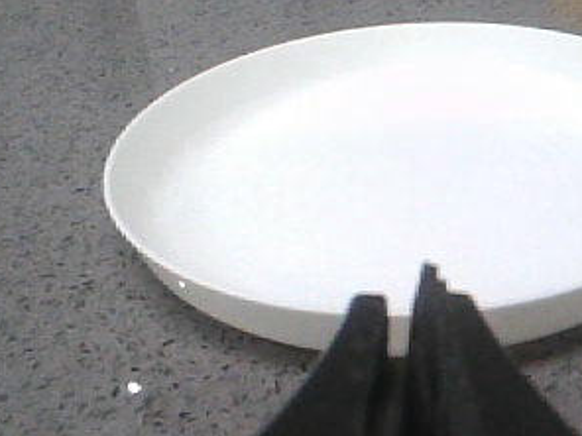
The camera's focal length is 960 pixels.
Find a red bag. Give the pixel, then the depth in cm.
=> Not in frame
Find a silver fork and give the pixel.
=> Can't see any silver fork
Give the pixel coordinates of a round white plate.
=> 415,177
